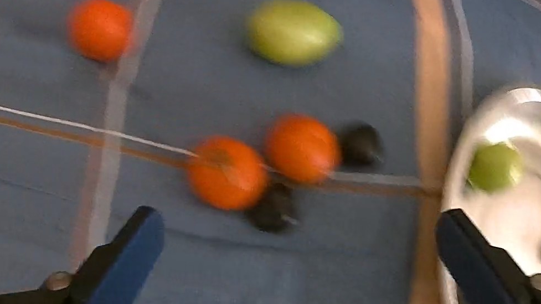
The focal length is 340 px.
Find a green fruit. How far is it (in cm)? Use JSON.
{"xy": [289, 31], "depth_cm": 18.7}
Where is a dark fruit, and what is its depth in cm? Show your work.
Location: (271, 214)
Opposite edges: (261, 196), (292, 225)
Size in the image = sqrt((292 - 261)^2 + (225 - 196)^2) = 42 px
Actual size ≈ 2.2 cm
Depth = focal length * actual size / size in the image = 340 * 2.2 / 42 = 17.8 cm
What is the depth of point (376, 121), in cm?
21.4
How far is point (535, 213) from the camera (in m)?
0.227
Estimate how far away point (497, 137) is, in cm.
22.9
